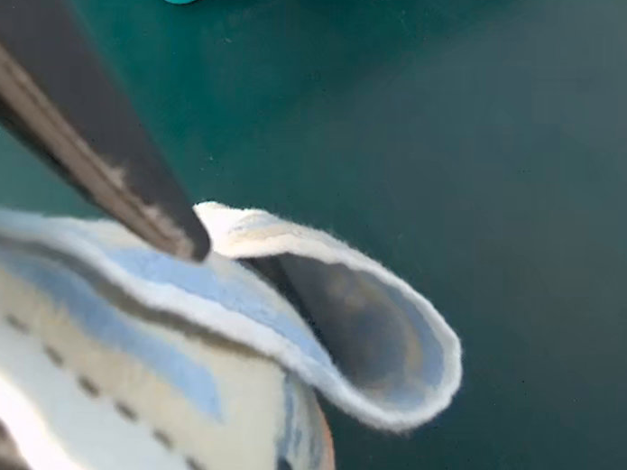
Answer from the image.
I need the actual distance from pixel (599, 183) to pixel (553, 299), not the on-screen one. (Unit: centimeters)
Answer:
6.5 cm.
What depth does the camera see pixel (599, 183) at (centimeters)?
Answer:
32.6 cm.
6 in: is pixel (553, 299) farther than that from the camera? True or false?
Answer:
True.
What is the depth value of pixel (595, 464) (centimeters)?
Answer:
27.5 cm.
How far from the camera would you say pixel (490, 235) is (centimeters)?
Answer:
31.2 cm.
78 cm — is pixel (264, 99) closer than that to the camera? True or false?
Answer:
True.
